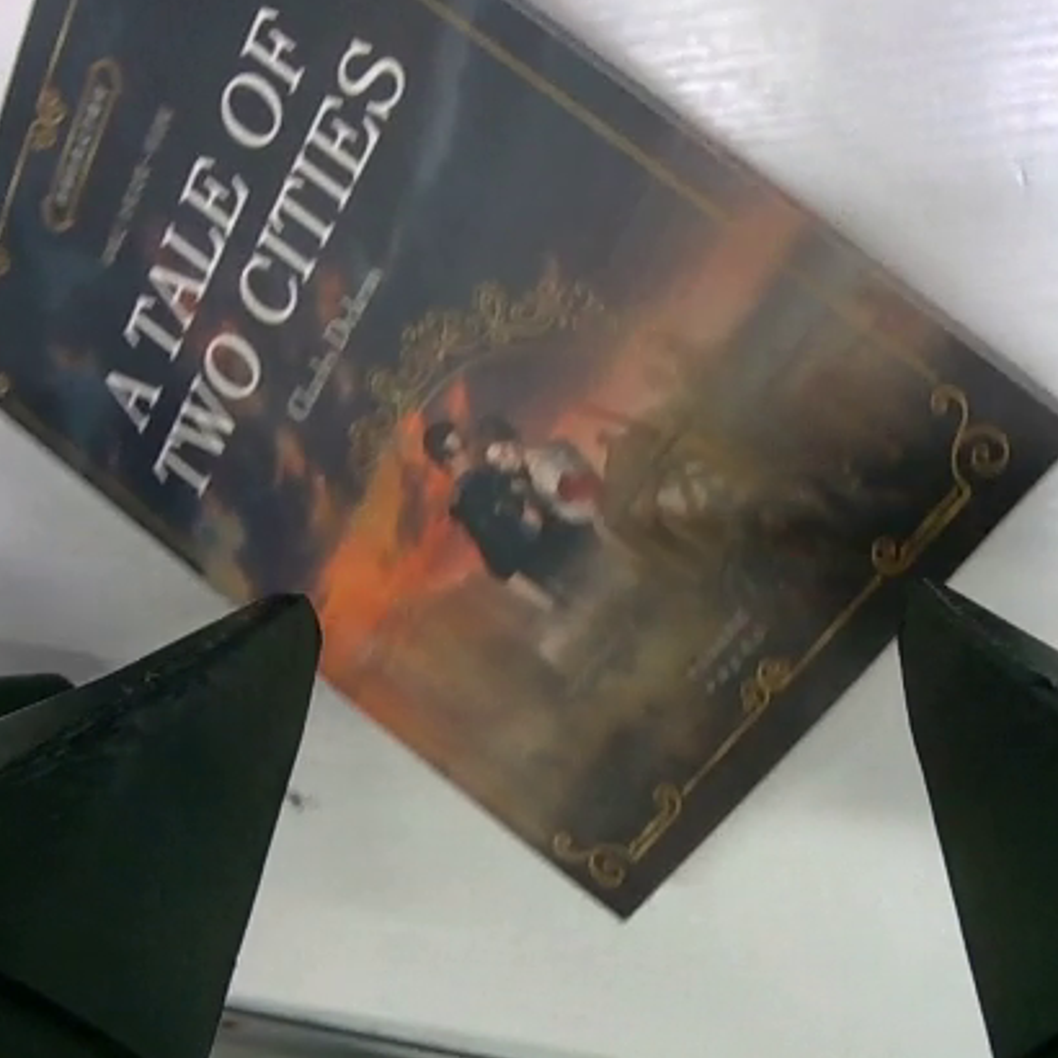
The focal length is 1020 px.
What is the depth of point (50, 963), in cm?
8.3
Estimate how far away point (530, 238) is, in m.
0.188
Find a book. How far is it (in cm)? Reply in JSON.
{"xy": [432, 339], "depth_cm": 20.0}
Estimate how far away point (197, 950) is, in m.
0.110
